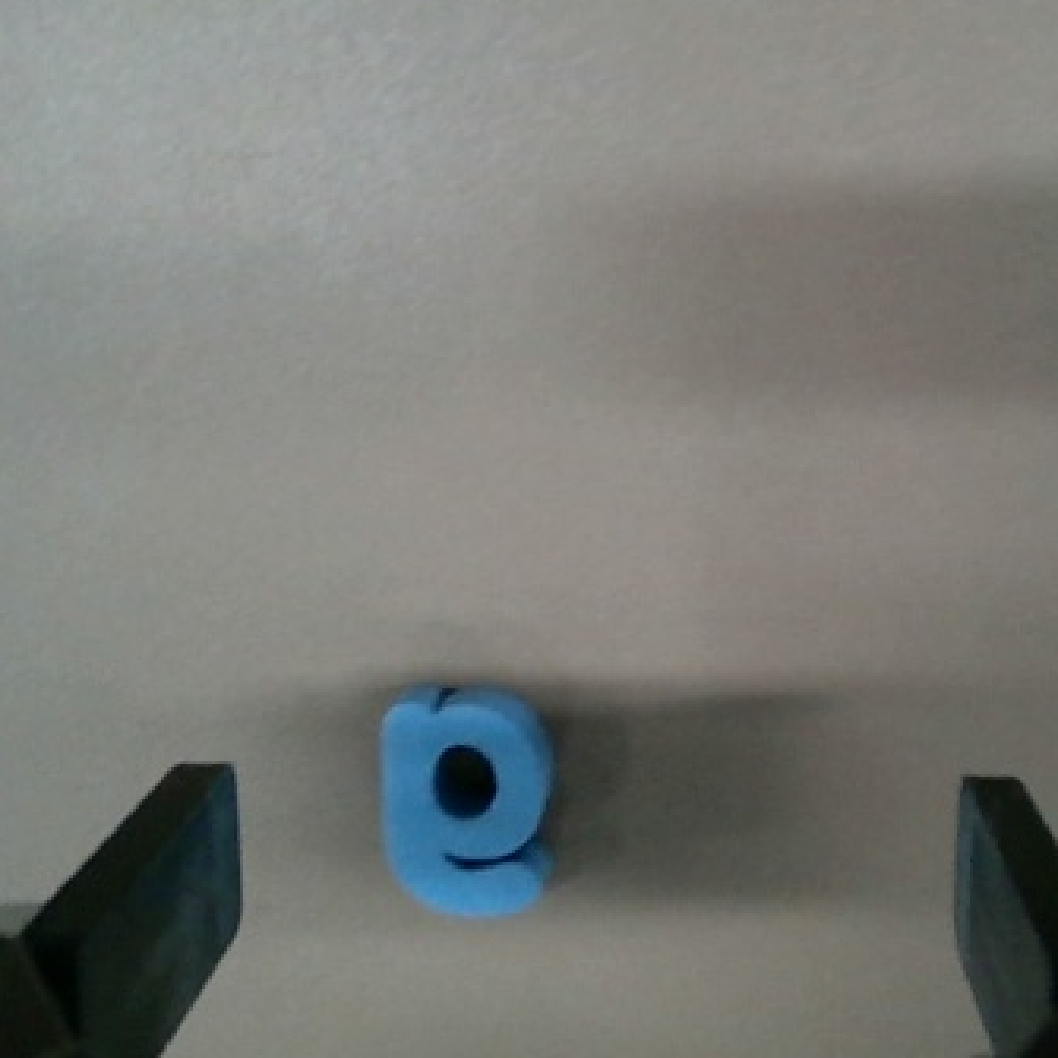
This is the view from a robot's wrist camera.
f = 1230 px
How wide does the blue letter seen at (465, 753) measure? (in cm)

2.4 centimetres

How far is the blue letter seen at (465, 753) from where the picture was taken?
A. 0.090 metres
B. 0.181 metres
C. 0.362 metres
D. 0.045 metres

B

